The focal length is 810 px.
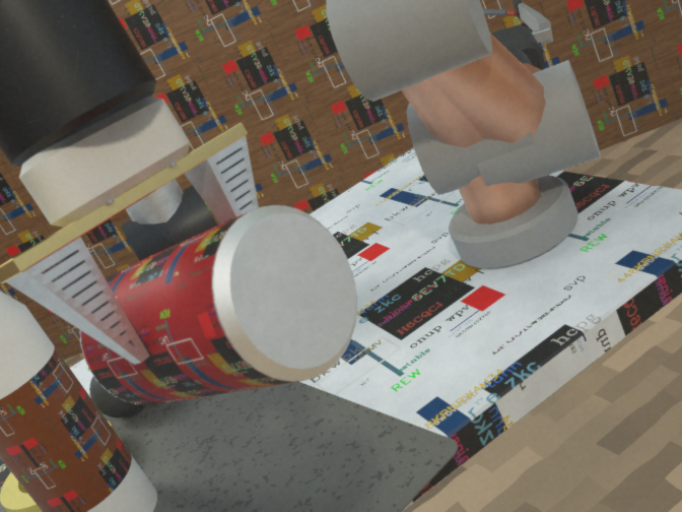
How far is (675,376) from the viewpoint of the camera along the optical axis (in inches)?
70.74

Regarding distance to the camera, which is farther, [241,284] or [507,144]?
[507,144]

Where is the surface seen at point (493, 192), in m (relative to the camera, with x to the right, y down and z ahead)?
(0.133, -0.055, 0.710)

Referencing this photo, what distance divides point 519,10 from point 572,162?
334 millimetres

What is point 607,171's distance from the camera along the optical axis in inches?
109.81

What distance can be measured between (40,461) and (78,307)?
0.33 metres

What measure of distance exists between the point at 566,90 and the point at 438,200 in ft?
0.90

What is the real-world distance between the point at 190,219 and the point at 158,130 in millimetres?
451

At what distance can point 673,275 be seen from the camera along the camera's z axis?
2.040ft

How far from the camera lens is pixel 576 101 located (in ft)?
2.16

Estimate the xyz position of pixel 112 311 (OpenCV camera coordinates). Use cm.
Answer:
(-8.7, 2.1, 30.8)

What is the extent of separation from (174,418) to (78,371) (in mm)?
254

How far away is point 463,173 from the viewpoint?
2.297 ft

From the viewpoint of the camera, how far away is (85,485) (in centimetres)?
59.5

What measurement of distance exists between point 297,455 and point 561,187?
0.33 m

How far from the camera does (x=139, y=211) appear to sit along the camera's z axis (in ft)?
2.54

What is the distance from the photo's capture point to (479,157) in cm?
68.8

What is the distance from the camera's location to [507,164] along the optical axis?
2.260 feet

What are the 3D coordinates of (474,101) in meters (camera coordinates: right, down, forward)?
(0.103, -0.119, 0.630)
